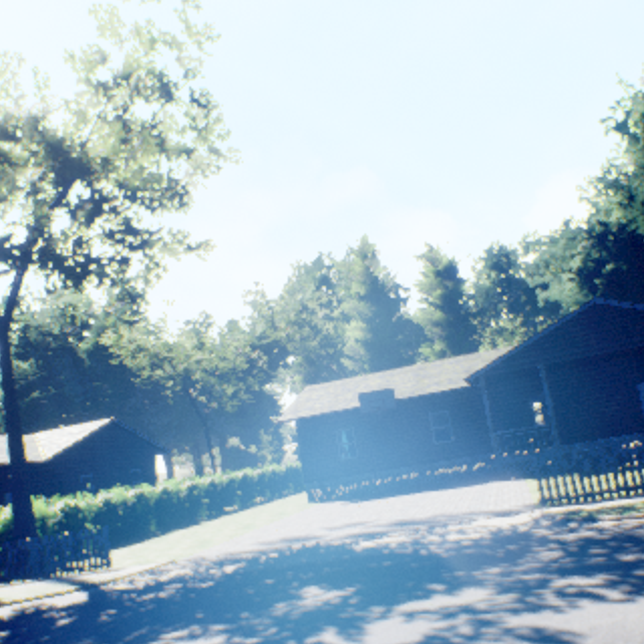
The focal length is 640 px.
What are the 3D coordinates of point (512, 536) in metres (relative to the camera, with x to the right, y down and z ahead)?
(3.74, 4.26, 12.13)

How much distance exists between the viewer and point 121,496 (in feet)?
96.0

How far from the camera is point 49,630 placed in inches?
427

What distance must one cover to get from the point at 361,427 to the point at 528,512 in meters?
18.1

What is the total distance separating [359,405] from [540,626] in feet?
84.3

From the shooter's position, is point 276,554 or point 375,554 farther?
point 276,554

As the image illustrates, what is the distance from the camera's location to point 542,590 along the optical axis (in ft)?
25.7

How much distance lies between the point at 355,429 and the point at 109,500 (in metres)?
12.4

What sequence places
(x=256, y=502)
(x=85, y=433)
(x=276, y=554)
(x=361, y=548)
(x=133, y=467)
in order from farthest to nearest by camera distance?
(x=256, y=502)
(x=133, y=467)
(x=85, y=433)
(x=276, y=554)
(x=361, y=548)

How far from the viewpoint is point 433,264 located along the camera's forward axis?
7276 cm

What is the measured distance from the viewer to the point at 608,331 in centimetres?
2591

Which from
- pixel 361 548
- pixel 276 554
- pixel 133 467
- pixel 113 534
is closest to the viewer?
pixel 361 548

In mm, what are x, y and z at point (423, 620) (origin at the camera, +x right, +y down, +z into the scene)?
(1236, 3653, 7437)

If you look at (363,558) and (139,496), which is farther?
(139,496)

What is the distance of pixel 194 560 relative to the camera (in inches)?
682

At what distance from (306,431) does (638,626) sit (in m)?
28.4

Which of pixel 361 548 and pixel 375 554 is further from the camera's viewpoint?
pixel 361 548

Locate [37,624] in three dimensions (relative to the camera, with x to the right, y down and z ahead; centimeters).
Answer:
(-524, 565, 1162)

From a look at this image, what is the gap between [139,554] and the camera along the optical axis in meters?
21.7

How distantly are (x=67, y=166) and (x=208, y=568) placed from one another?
15.4m

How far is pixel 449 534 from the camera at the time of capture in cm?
1367

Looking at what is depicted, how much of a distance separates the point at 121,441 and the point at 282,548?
85.9ft

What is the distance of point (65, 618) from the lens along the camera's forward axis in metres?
11.7
